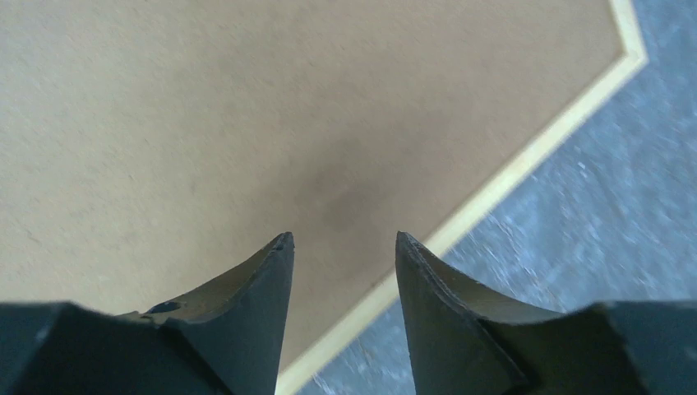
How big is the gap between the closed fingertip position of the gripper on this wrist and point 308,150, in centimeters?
5.2

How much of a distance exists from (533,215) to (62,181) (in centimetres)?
26.8

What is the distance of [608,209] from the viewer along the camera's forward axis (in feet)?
0.897

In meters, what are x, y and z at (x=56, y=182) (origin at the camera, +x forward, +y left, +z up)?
(0.142, 0.118, 0.007)

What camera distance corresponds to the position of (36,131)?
13.7 centimetres

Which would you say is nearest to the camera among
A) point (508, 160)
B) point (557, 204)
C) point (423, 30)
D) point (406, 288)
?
point (406, 288)

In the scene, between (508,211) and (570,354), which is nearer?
(570,354)

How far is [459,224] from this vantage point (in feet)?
0.702

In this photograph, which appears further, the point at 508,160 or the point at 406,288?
the point at 508,160

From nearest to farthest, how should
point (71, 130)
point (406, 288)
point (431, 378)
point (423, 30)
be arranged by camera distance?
point (431, 378), point (406, 288), point (71, 130), point (423, 30)

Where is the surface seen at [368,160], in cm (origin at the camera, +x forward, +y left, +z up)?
(18.7, -1.1, 2.0)

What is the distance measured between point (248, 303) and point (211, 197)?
0.095 metres

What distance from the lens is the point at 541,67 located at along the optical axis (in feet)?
0.702

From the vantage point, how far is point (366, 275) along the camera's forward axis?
20.2 cm

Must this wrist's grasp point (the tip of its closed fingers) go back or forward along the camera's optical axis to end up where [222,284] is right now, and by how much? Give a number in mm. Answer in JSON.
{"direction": "back", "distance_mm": 59}

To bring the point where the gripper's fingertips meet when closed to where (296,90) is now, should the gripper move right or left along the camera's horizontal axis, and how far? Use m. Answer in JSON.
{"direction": "left", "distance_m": 0.023}

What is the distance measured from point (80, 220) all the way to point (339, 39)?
140 millimetres

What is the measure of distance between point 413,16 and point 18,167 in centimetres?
18.6

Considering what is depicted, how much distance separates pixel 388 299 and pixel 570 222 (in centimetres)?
15.7

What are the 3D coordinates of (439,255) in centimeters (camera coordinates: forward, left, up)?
(21.3, -5.6, -3.4)

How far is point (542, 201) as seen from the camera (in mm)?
247

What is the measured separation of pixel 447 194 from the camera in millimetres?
208

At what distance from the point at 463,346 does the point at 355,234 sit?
13.2 centimetres

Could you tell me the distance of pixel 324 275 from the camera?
19.3cm

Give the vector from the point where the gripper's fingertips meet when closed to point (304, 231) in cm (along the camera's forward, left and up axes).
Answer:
(3.4, 2.1, 0.0)

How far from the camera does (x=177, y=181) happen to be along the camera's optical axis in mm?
158

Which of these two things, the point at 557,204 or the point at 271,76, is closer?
the point at 271,76
